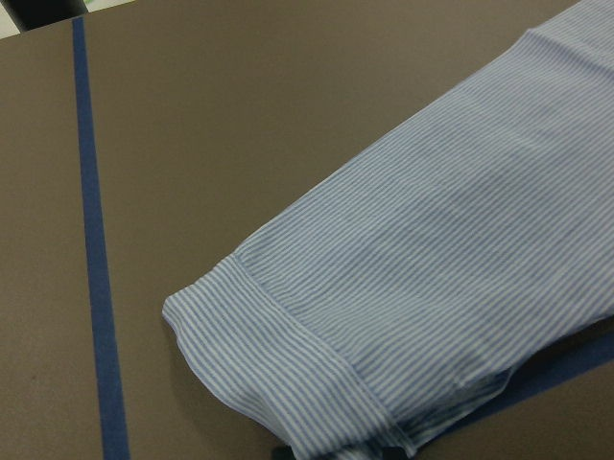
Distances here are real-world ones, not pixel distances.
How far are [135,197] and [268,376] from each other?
0.451ft

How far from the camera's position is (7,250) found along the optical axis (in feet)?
0.783

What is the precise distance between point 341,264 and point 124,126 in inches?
7.06

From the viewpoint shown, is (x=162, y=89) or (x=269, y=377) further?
(x=162, y=89)

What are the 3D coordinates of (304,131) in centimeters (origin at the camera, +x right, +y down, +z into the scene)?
(-0.2, -6.0, 26.6)

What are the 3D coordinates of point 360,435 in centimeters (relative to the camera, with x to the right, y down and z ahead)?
(1.8, 6.9, 15.3)

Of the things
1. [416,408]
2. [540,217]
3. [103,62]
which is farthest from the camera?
[103,62]

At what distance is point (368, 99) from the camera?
0.277 meters

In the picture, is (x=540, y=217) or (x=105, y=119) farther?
(x=105, y=119)

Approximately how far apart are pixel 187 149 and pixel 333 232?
11.1 centimetres

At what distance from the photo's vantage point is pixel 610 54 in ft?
0.905

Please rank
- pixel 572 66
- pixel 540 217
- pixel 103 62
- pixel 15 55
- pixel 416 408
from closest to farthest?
pixel 416 408 < pixel 540 217 < pixel 572 66 < pixel 103 62 < pixel 15 55

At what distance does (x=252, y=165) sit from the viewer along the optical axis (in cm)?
25.5

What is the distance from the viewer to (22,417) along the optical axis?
0.604 feet

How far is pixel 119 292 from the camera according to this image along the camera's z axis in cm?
21.5

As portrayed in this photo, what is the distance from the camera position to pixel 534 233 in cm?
20.6

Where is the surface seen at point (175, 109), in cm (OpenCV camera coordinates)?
(-8.7, -8.1, 29.3)

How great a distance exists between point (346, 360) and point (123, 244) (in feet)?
0.439

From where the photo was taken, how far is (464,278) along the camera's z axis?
0.643ft

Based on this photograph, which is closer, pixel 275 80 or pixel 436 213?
pixel 436 213

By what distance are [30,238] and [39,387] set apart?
89 millimetres

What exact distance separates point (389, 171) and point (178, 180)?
118 millimetres

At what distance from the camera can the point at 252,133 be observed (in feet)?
0.889
